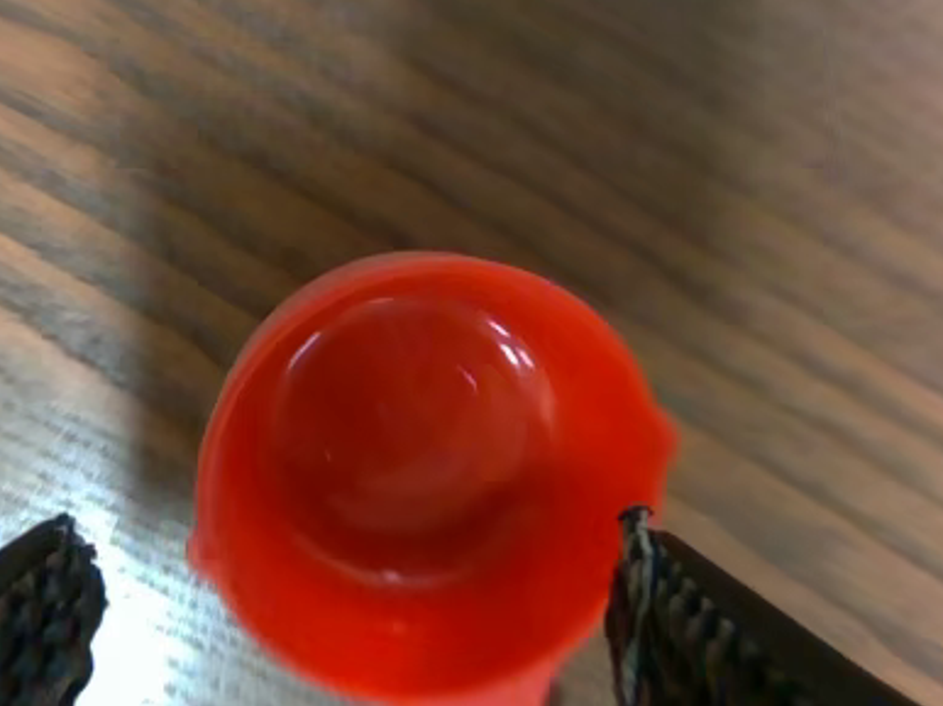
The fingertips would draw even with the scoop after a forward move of 37 millimetres.
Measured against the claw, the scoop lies right.
